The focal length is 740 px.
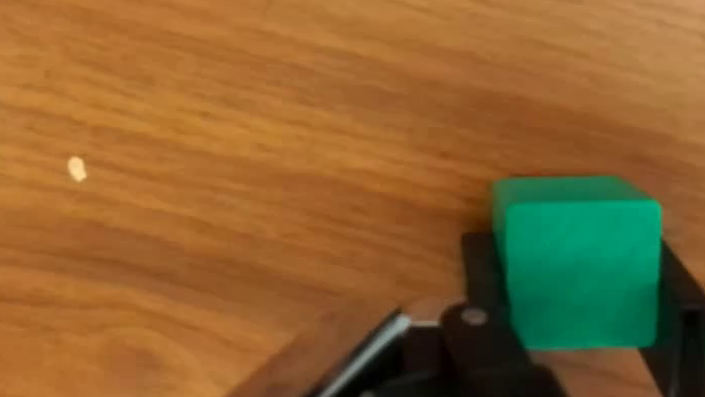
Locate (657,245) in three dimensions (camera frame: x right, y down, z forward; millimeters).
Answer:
(62, 9, 144)

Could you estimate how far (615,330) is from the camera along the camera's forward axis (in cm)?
14.7

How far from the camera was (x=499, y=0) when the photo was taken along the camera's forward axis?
0.568 feet

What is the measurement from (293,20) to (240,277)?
67mm

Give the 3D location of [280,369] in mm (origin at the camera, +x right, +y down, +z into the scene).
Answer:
(-11, 26, 116)

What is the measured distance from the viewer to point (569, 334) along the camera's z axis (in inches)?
5.85

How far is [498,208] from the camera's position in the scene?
0.16 m

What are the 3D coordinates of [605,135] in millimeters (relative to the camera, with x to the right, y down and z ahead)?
(61, -15, 175)

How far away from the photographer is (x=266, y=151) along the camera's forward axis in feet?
0.62

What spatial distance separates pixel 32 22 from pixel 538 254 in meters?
0.13

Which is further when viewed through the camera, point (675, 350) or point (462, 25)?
point (462, 25)

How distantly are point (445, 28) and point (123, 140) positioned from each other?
8.5cm

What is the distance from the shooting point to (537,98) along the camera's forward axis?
0.18 meters

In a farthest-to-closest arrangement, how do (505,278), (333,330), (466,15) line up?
(466,15)
(505,278)
(333,330)

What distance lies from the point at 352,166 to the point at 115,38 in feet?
0.21

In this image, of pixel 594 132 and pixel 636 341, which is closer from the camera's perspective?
pixel 636 341

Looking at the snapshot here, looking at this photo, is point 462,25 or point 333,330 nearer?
point 333,330

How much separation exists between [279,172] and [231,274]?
30mm

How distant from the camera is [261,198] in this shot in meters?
0.19

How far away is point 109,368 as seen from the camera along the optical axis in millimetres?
209

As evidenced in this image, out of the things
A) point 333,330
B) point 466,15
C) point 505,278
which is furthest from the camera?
point 466,15

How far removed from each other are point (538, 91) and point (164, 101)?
9.2 centimetres

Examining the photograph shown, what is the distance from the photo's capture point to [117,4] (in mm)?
188
